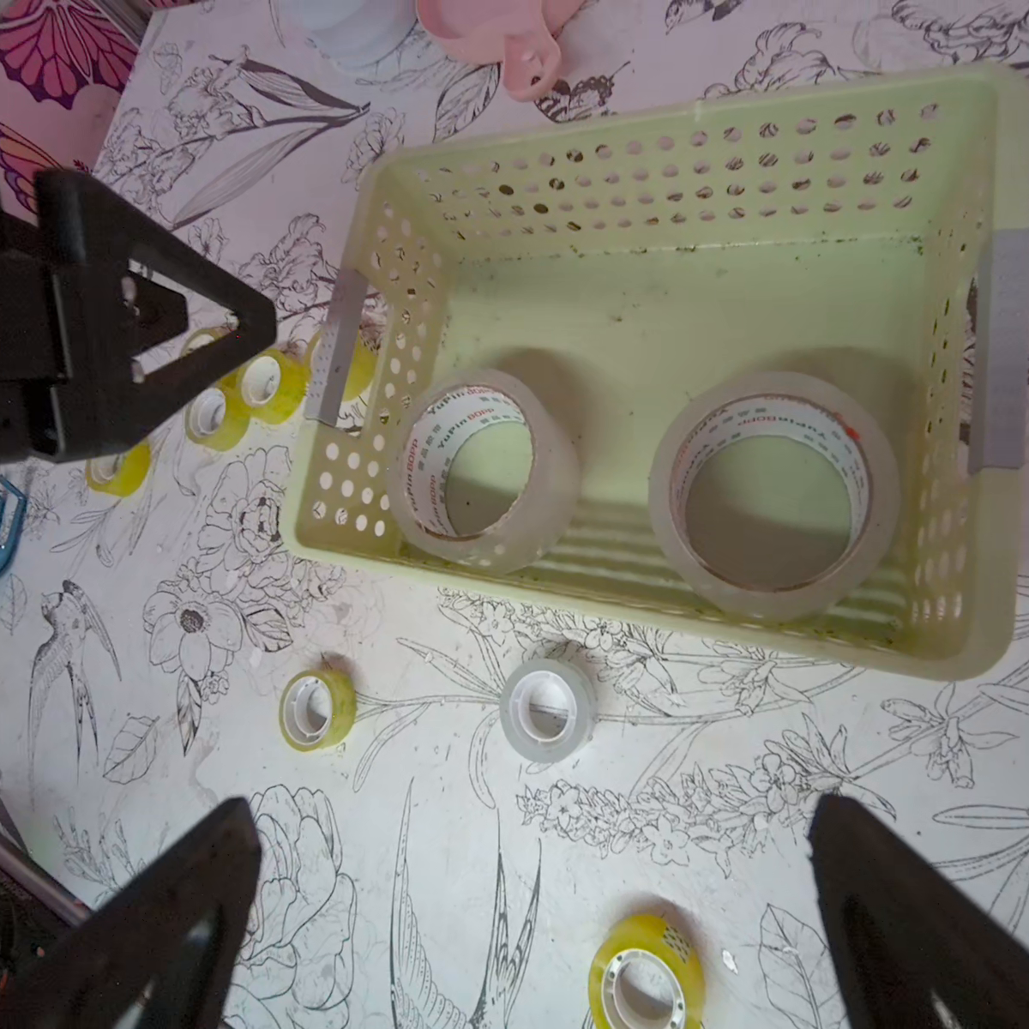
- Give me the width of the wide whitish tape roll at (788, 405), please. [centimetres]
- About 9.8 centimetres.
